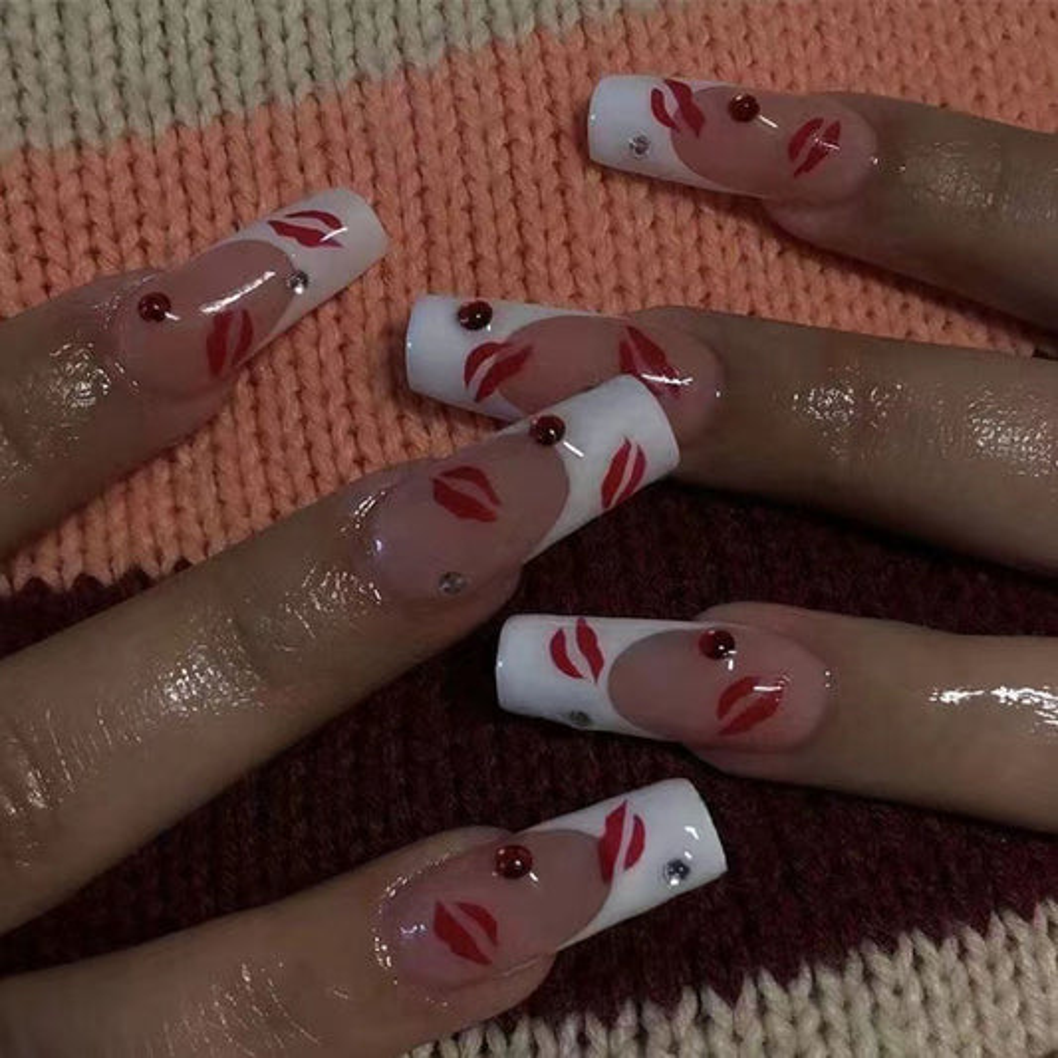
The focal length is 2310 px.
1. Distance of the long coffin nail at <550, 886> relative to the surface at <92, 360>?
Approximately 69mm
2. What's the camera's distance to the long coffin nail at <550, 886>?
Approximately 217mm
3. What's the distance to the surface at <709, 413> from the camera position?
Approximately 233mm
